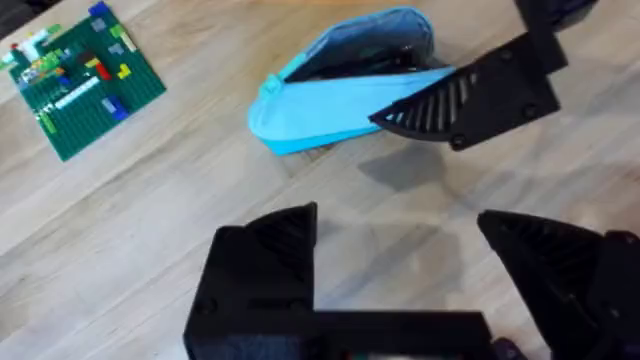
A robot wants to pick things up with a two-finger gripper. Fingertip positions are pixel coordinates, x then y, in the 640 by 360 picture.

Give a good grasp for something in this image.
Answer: [[103, 116], [131, 99]]

